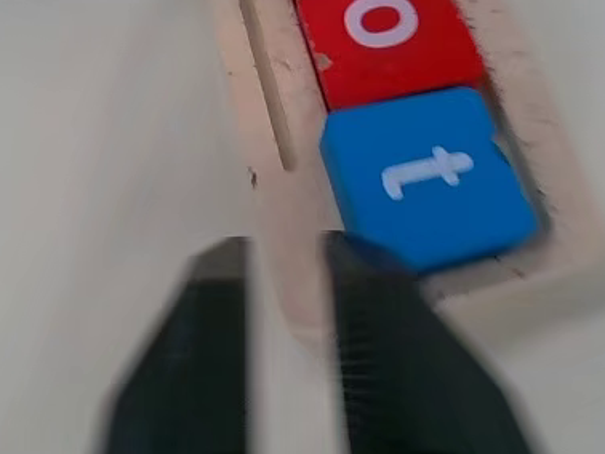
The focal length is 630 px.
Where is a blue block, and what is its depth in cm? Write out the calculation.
Position in the image: (426, 187)
Edges: (339, 206), (503, 156)
Apparent size = sqrt((503 - 339)^2 + (206 - 156)^2) = 171 px
Physical size: about 3.1 cm
Distance from the camera = focal length * physical size / apparent size = 630 * 3.1 / 171 = 11.4 cm
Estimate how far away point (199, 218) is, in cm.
14.3
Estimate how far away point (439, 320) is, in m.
0.075
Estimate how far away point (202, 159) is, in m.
0.148
